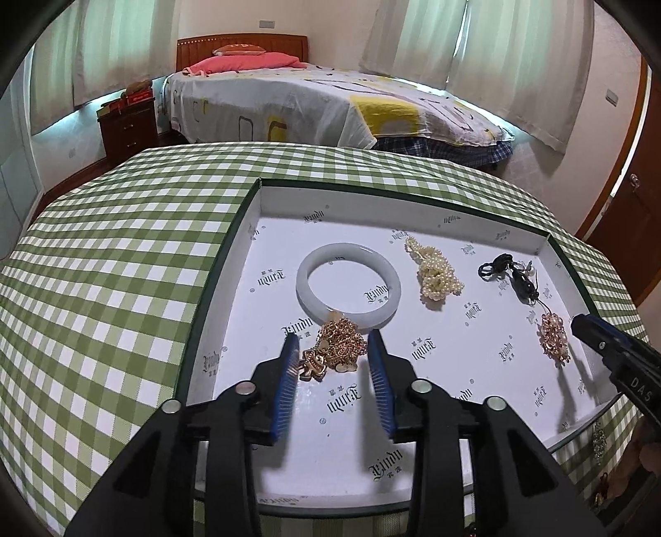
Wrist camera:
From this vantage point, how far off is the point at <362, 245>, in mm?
It's about 200 mm away.
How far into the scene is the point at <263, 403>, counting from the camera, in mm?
Somewhere near 73 mm.
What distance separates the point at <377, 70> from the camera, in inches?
The depth is 58.1 in.
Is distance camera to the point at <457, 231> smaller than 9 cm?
nope
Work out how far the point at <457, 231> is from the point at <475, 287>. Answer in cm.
It comes to 6.4 cm.
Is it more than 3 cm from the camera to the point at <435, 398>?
yep
